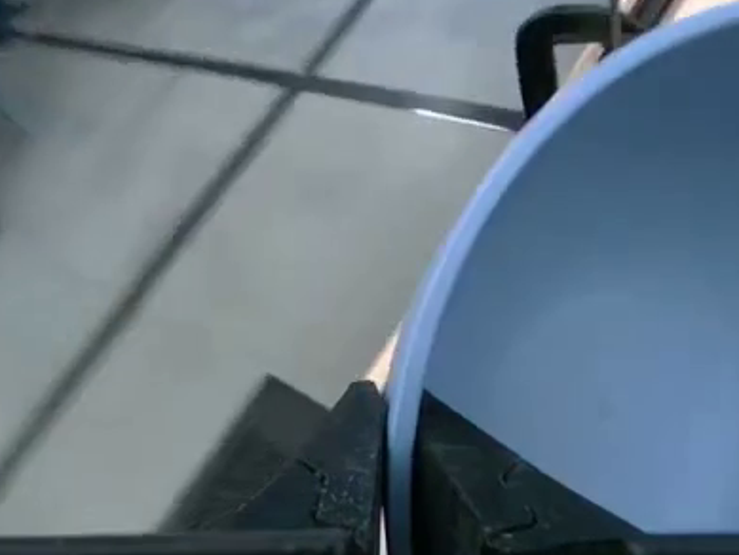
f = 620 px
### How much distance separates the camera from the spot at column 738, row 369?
14.4 cm

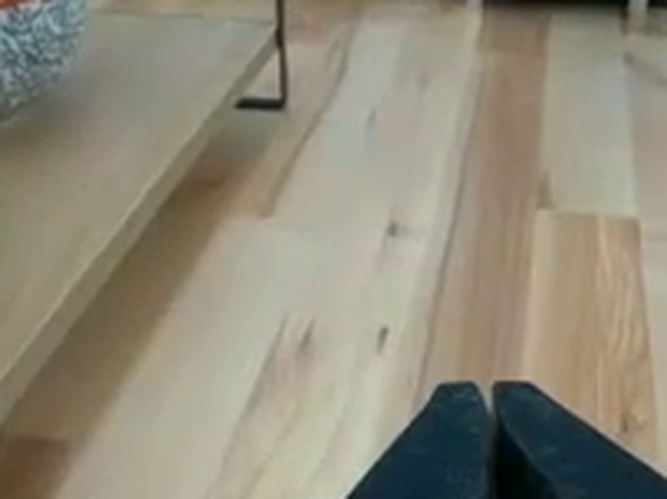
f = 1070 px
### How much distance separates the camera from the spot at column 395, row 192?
48.6 cm

